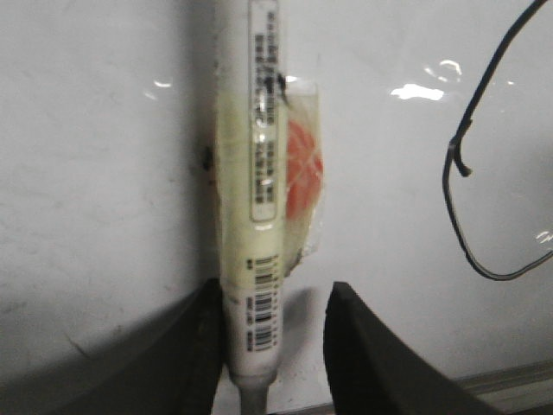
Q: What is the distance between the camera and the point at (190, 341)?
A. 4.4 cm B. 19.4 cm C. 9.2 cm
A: C. 9.2 cm
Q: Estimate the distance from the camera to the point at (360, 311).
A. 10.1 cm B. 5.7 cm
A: A. 10.1 cm
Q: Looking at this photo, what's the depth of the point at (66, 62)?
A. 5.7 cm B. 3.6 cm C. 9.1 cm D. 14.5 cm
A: C. 9.1 cm
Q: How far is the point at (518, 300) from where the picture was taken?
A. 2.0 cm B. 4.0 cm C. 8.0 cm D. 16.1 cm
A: D. 16.1 cm
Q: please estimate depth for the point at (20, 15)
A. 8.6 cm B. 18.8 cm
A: A. 8.6 cm
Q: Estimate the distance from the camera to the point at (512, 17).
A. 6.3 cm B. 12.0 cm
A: B. 12.0 cm
